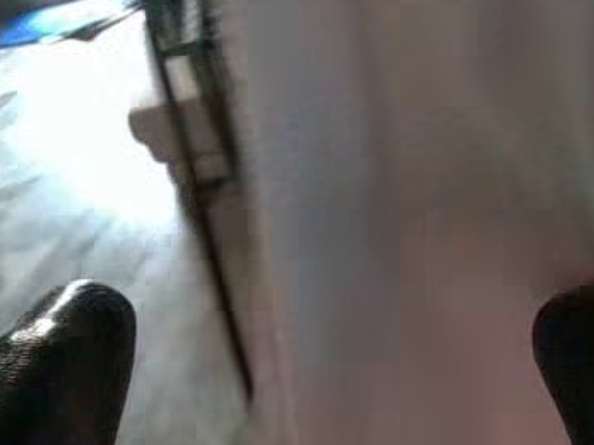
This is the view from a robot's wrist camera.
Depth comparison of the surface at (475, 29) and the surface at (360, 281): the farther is the surface at (360, 281).
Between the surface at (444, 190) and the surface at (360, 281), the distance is 22 millimeters.
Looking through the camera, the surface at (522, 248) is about 88 millimeters away.
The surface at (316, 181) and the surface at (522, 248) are 33 millimeters apart.
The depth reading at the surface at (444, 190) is 95 millimeters.
